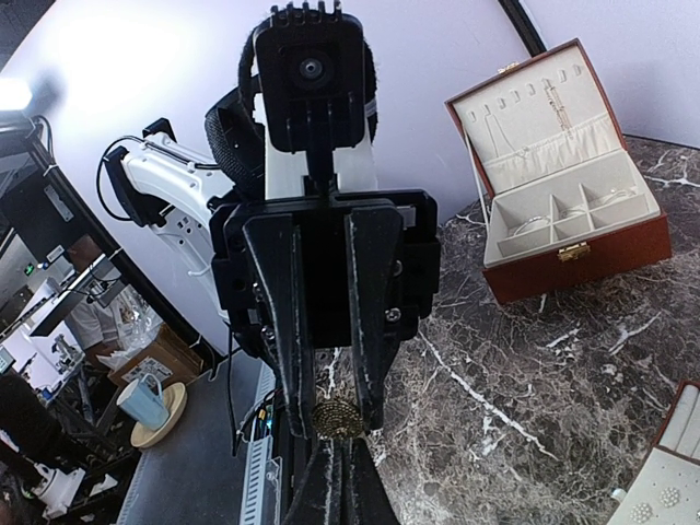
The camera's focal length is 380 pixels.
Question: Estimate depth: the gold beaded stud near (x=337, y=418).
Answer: 9.5 centimeters

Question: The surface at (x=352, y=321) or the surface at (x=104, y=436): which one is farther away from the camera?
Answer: The surface at (x=104, y=436)

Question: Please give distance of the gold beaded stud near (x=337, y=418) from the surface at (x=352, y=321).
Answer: 2.9 centimeters

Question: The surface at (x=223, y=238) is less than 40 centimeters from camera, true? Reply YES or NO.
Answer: YES

